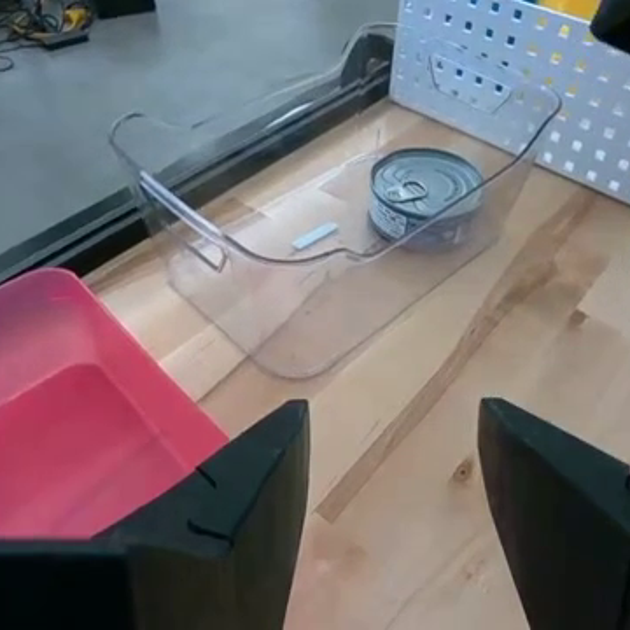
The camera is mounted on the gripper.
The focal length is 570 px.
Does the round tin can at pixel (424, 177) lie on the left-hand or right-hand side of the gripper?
right

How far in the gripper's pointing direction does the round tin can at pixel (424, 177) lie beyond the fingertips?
33.4 cm

